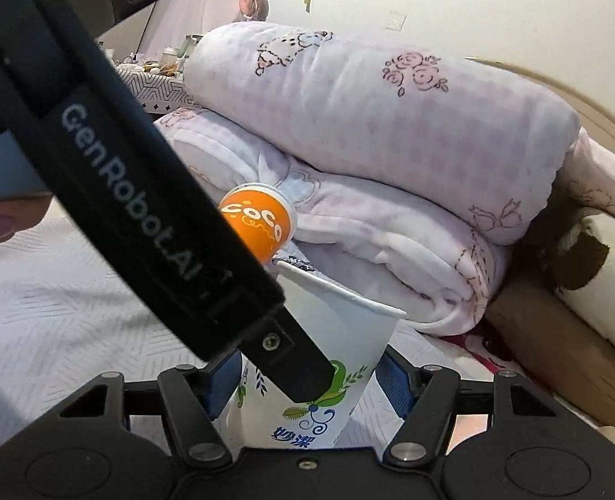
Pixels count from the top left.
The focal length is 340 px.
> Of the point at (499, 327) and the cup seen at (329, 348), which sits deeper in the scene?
point at (499, 327)
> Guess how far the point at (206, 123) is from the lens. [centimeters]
51.1
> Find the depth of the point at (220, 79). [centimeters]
47.7
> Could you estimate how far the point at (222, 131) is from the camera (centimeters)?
49.6
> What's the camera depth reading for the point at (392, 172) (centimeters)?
38.3
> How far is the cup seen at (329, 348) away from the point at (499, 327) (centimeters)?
38.7
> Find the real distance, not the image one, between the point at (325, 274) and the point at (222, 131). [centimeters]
27.6
